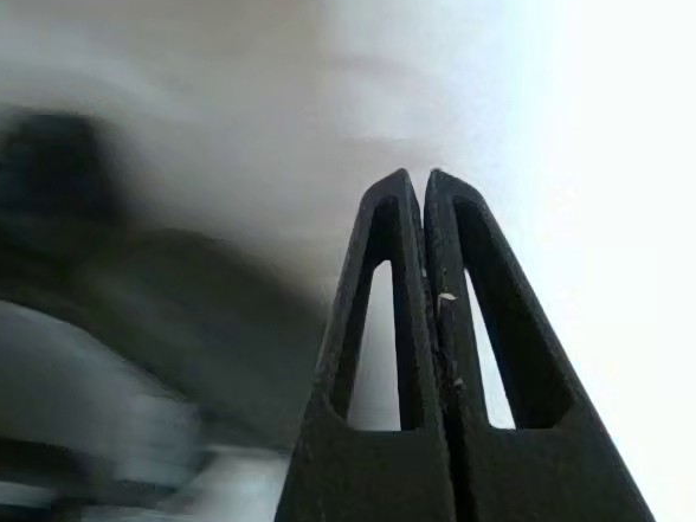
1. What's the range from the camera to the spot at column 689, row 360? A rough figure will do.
59 centimeters
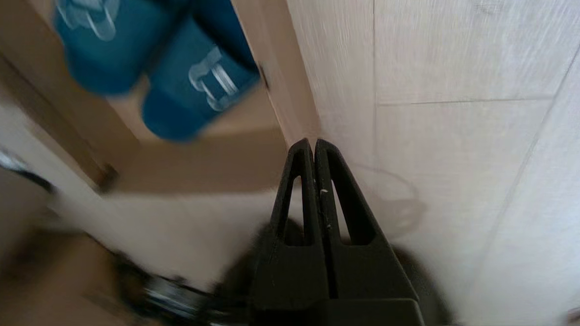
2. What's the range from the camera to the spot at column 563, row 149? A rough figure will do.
41 centimeters
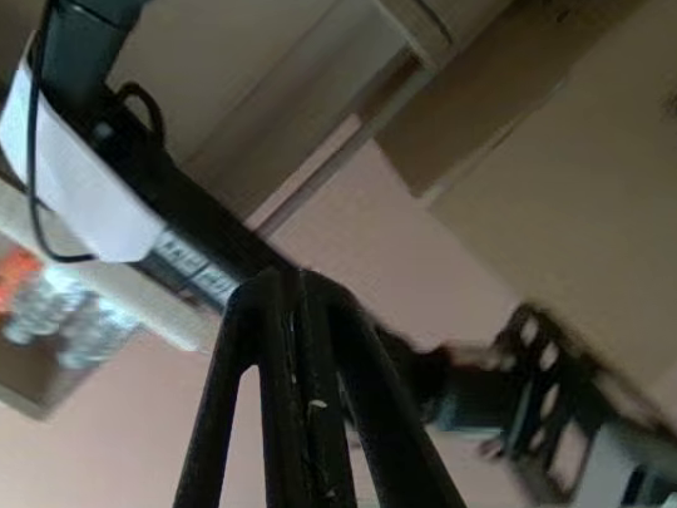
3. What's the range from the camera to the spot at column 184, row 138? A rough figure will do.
117 centimeters
